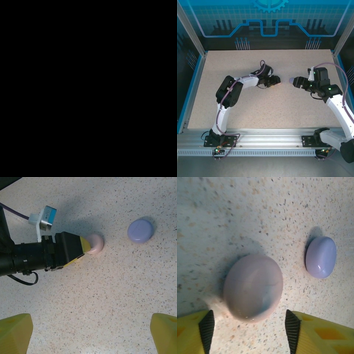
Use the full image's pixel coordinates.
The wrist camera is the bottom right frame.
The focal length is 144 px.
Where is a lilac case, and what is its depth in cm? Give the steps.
Position in the image: (321, 256)
Edge pixels: (321, 236), (321, 278)
Size in the image = 278 - 236 = 42 px
True size ≈ 4.8 cm
Distance = focal length × true size / size in the image = 144 × 4.8 / 42 = 16.5 cm
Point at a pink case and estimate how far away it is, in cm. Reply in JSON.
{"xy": [253, 288], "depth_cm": 9.0}
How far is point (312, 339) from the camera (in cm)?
6.4
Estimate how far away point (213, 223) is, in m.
0.09
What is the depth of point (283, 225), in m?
0.13
